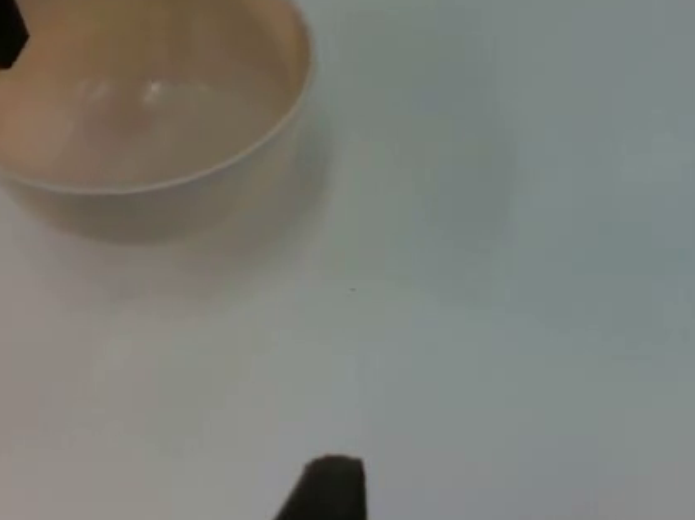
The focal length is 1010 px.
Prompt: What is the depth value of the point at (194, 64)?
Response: Approximately 51.9 cm.

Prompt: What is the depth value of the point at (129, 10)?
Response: Approximately 49.4 cm.

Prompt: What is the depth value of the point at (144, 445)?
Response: Approximately 44.0 cm.

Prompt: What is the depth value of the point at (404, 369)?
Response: Approximately 45.6 cm.

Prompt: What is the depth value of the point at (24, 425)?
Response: Approximately 45.1 cm.

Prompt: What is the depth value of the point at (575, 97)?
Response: Approximately 56.4 cm.

